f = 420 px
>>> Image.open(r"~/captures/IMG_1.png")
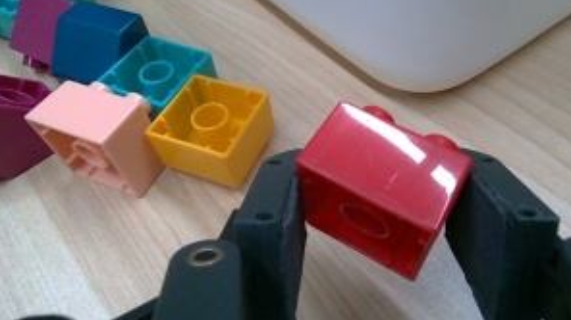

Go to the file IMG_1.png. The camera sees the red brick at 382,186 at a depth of 0.081 m.
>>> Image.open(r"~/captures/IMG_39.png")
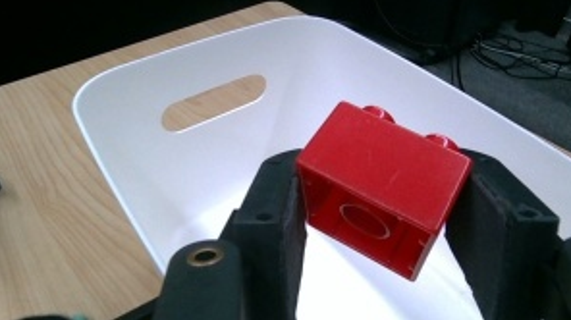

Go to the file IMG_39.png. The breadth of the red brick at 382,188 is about 0.033 m.
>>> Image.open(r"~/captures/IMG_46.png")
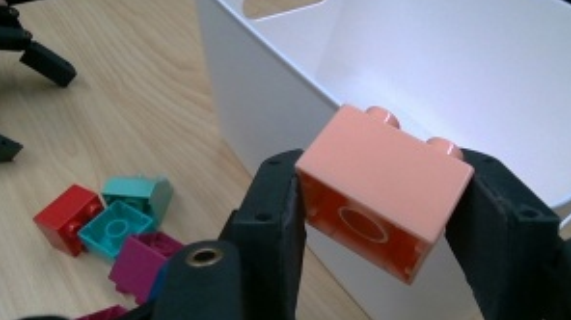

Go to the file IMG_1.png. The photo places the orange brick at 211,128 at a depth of 0.142 m.
